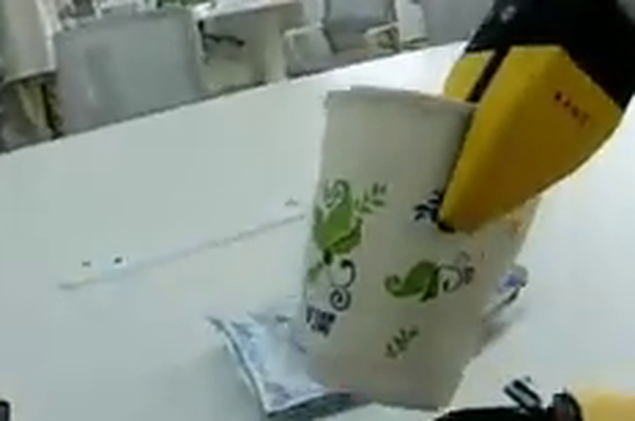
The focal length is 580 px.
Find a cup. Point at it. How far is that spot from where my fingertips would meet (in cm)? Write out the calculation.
Where the fingertips would meet: pixel (269, 373), depth ≈ 12.4 cm
Cup: pixel (392, 291), depth ≈ 14.2 cm
Ahead = object depth - fingertip depth = 14.2 - 12.4 = 1.8 cm
Right of the fingertips ≈ 3.1 cm
Down from the fingertips ≈ -1.5 cm
Distance = √(ahead² + right² + down²) = √(1.8² + 3.1² + (-1.5)²) = 3.9 cm
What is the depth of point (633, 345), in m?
0.321
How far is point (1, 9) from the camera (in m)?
2.512
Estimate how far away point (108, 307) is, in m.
0.481
